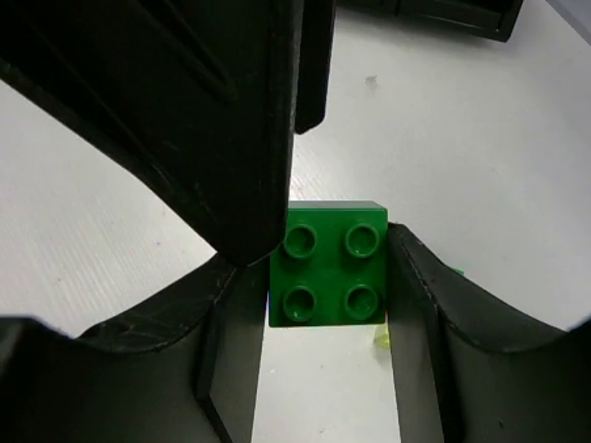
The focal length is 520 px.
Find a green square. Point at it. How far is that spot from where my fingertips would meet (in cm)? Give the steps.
Where the fingertips would meet: at (325, 234), depth ≈ 14.9 cm
Green square: at (328, 262), depth ≈ 13.4 cm
Forward = object depth − fingertip depth = 13.4 − 14.9 = -1.5 cm
Right of the fingertips ≈ 0.1 cm
Down from the fingertips ≈ 0.5 cm
Straight-line distance = √(forward² + right² + down²) = √((-1.5)² + 0.1² + 0.5²) = 1.6 cm
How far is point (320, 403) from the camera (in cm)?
36.8
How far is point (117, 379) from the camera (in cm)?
4.8
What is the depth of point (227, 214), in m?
0.10
